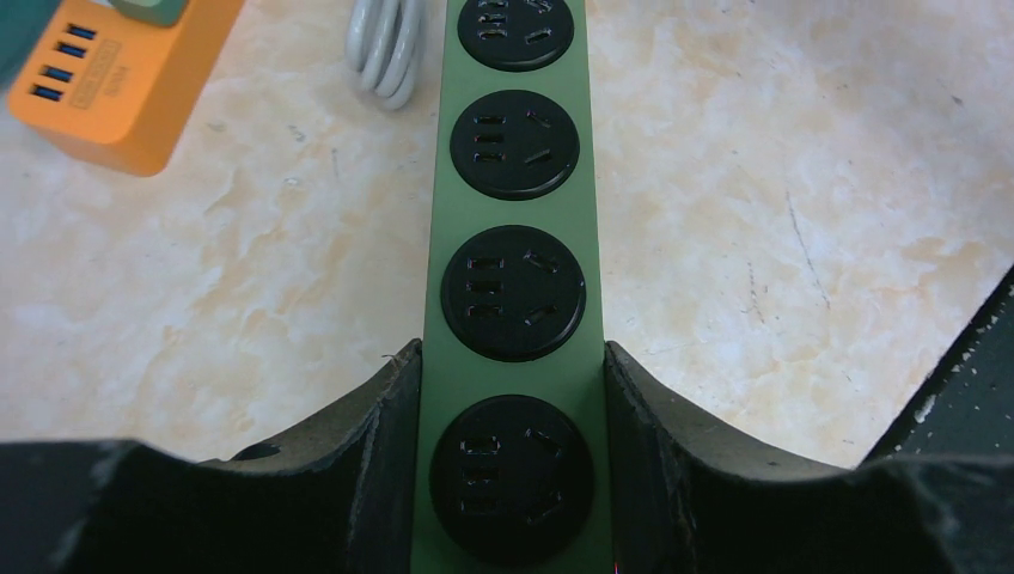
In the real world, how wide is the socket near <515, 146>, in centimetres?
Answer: 3.6 centimetres
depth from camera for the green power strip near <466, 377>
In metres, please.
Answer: 0.125 metres
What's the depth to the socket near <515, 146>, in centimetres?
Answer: 14.5 centimetres
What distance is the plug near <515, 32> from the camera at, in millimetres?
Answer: 159 millimetres
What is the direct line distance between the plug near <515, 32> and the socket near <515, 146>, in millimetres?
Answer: 42 millimetres
